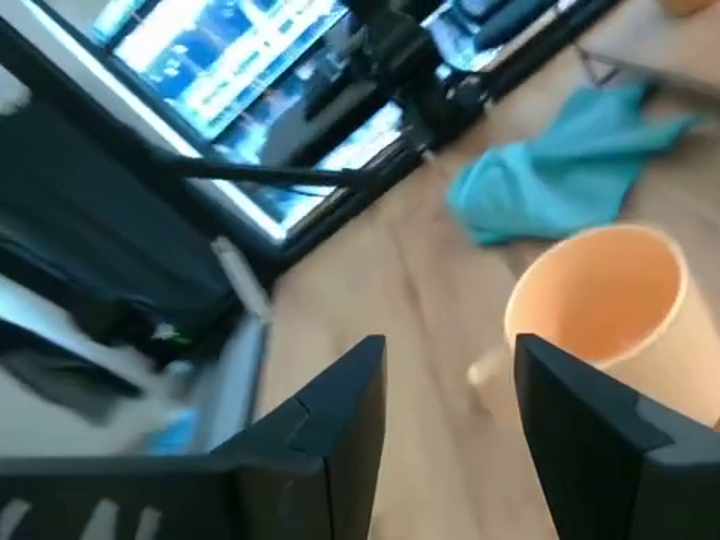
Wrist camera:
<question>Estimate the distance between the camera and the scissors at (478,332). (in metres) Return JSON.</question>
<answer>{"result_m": null}</answer>
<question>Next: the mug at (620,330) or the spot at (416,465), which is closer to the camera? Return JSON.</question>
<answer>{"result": "mug at (620,330)"}</answer>
